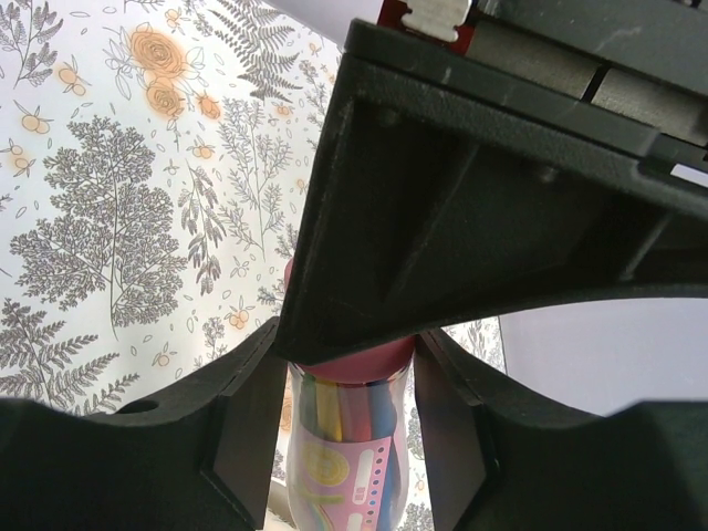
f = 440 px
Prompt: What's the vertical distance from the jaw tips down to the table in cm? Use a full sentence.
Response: To bring its tips level with the table, the hand must descend 21.2 centimeters.

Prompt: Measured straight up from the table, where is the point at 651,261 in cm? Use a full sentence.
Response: Measured up from the table, the point at 651,261 is at 30.3 centimeters.

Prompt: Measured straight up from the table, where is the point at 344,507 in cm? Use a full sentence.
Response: Measured up from the table, the point at 344,507 is at 19.7 centimeters.

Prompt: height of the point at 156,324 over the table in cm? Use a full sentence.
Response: The point at 156,324 is 0.0 centimeters above the table.

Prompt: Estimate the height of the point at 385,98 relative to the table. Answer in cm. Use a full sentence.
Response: The point at 385,98 is 28.6 centimeters above the table.

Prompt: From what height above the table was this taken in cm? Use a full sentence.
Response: The camera is 32.4 centimeters above the table.

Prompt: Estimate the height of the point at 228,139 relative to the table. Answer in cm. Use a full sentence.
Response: Relative to the table, the height of the point at 228,139 is 0.0 centimeters.

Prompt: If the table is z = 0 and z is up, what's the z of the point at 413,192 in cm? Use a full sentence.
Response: Relative to the table, the height of the point at 413,192 is 27.4 centimeters.

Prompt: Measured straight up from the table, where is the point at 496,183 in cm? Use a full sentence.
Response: The point at 496,183 is 28.7 centimeters above the table.

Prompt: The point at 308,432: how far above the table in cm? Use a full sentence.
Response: Measured up from the table, the point at 308,432 is at 20.1 centimeters.

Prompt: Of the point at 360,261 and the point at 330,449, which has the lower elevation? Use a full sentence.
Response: Of the point at 360,261 and the point at 330,449, the point at 330,449 is lower.

